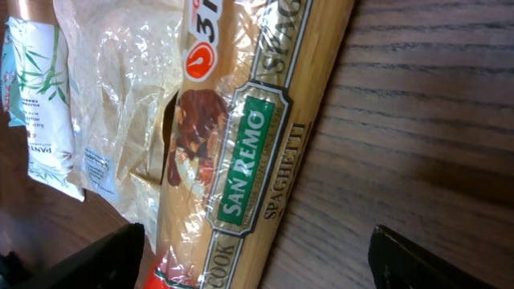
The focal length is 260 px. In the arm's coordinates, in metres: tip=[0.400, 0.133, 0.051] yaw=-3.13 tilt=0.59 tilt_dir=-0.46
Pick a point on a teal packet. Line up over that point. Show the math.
Teal packet: pixel (13, 100)
Where the gripper would land: (310, 190)
Error right in the image ~ -0.303 m
Error up in the image ~ 0.046 m
Image right, in the arm's axes = (cos(yaw), sin(yaw)) = (cos(-3.13), sin(-3.13)) = (-1.000, -0.012)
Image up, in the arm's axes = (-sin(yaw), cos(yaw)) = (0.012, -1.000)
Move = error right * image right + error up * image up = -0.303 * (-1.000, -0.012) + 0.046 * (0.012, -1.000) = (0.304, -0.042) m
New position = tip + move = (0.400, 0.133) + (0.304, -0.042) = (0.704, 0.091) m
Length of the move = sqrt(0.304**2 + (-0.042)**2) = 0.307 m
Lined up before moving (within 0.02 m)? 0.307 >= 0.02, so no
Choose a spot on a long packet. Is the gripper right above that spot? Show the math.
Long packet: pixel (38, 36)
Where the gripper would land: (310, 190)
Error right in the image ~ -0.228 m
Error up in the image ~ 0.100 m
Image right, in the arm's axes = (cos(yaw), sin(yaw)) = (cos(-3.13), sin(-3.13)) = (-1.000, -0.012)
Image up, in the arm's axes = (-sin(yaw), cos(yaw)) = (0.012, -1.000)
Move = error right * image right + error up * image up = -0.228 * (-1.000, -0.012) + 0.100 * (0.012, -1.000) = (0.229, -0.097) m
New position = tip + move = (0.400, 0.133) + (0.229, -0.097) = (0.629, 0.036) m
Length of the move = sqrt(0.229**2 + (-0.097)**2) = 0.249 m
Lined up (within 0.02 m)? 0.249 >= 0.02, so no
